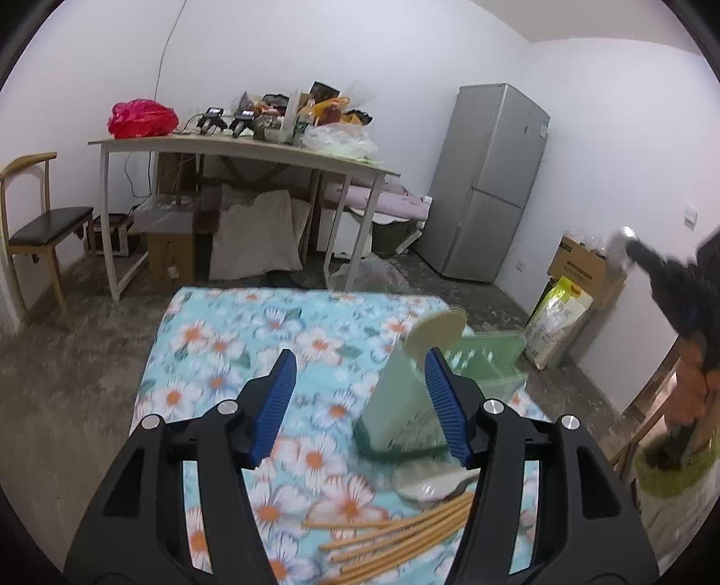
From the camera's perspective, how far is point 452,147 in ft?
6.60

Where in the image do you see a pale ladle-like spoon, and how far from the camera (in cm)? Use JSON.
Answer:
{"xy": [428, 486], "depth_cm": 23.2}

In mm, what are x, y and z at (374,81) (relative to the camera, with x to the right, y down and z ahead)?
(102, -1616, 1749)

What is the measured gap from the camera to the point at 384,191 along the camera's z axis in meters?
2.10

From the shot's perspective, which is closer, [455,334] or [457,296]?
[455,334]

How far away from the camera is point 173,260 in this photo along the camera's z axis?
1022mm

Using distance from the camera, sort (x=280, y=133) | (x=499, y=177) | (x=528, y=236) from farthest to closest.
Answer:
(x=528, y=236) → (x=499, y=177) → (x=280, y=133)

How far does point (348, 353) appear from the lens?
37.5 cm

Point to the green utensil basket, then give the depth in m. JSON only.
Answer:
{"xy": [396, 405], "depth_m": 0.222}

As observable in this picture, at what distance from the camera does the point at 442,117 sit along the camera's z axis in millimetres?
2013

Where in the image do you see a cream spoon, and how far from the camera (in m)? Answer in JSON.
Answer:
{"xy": [434, 331], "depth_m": 0.216}

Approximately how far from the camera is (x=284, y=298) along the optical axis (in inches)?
17.34

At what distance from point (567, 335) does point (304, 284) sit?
154.1 cm

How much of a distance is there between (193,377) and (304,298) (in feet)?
0.74

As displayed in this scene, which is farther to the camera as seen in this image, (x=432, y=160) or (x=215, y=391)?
(x=432, y=160)

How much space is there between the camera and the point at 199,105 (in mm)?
1501

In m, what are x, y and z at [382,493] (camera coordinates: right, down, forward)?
(0.020, 0.204, 0.216)

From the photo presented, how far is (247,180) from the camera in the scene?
1.67 meters

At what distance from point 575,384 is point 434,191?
188.1 centimetres

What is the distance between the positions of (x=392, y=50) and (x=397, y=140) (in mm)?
831
